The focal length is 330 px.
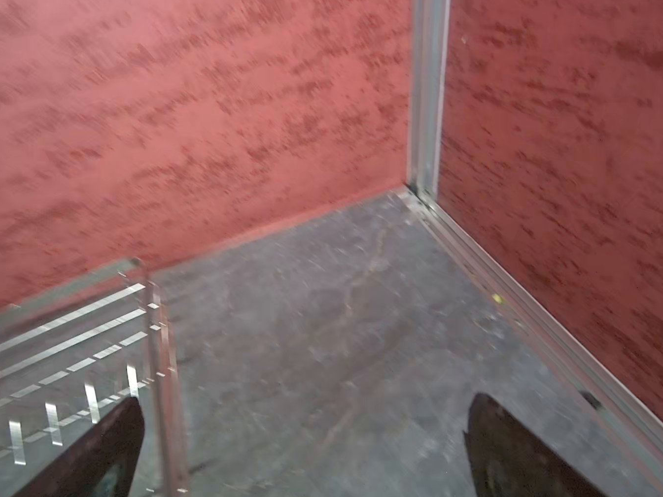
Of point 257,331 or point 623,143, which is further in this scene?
point 257,331

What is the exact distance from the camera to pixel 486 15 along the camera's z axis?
35.5cm

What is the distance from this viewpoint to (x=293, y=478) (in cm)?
28.6

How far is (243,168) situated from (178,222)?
0.410ft

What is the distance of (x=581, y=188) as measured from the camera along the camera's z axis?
32.7 centimetres

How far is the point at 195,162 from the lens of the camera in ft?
1.403

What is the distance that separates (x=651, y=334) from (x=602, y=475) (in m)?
0.123

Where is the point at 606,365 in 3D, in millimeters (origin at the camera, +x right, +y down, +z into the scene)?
(274, 109, 372)

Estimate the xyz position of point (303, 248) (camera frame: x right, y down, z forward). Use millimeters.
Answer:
(-42, -2, 476)

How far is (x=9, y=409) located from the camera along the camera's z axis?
13.91 inches

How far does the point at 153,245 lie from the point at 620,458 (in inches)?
21.44

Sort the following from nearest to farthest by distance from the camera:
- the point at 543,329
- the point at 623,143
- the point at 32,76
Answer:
the point at 623,143, the point at 32,76, the point at 543,329

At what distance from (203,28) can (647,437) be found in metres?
0.564

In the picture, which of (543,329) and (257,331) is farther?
(543,329)

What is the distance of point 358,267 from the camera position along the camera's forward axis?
0.438m

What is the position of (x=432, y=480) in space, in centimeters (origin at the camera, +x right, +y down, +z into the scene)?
(7.6, 16.9, 27.8)

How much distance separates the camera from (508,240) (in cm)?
44.7

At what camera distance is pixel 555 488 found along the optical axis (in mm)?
69

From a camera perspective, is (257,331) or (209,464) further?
(257,331)

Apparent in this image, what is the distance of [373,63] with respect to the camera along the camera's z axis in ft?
1.444

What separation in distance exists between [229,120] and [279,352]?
276 mm

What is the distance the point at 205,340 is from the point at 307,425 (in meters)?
0.156

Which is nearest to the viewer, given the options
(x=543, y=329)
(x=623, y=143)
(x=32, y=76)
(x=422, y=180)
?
(x=623, y=143)
